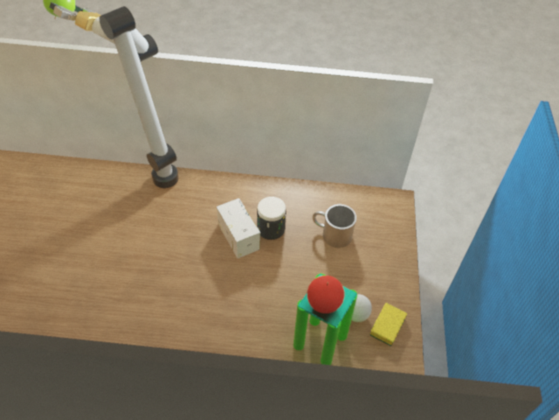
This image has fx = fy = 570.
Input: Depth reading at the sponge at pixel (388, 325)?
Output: Relative to the camera, the sponge at pixel (388, 325) sits at a depth of 138 cm.
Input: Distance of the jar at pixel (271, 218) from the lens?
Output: From the look of it, the jar at pixel (271, 218) is 149 cm from the camera.
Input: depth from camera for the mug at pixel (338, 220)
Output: Along the camera's viewing axis, the mug at pixel (338, 220) is 159 cm out.
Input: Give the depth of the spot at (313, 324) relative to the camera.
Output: The spot at (313, 324) appears at a camera distance of 140 cm.
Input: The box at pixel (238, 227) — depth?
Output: The box at pixel (238, 227) sits 149 cm from the camera.
